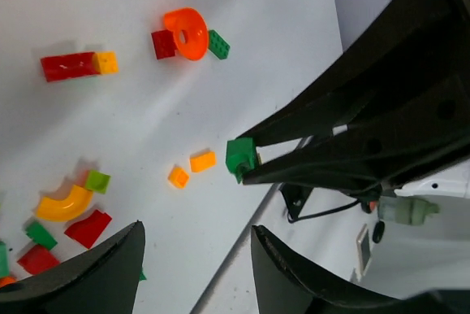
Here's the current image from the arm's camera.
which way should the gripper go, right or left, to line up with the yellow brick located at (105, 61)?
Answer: left
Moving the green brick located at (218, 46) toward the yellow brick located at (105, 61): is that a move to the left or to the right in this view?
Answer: left
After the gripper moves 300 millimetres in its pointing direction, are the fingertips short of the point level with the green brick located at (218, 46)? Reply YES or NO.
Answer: NO
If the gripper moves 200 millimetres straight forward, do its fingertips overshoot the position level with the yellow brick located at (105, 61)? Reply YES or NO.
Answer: YES
